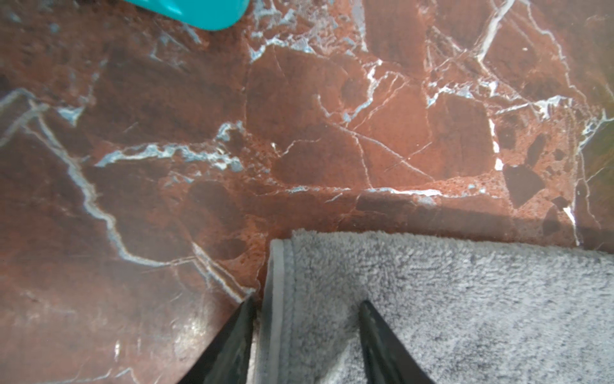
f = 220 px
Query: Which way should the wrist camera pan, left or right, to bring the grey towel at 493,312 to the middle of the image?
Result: Right.
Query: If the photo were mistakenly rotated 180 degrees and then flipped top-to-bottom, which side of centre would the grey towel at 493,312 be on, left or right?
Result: Left.
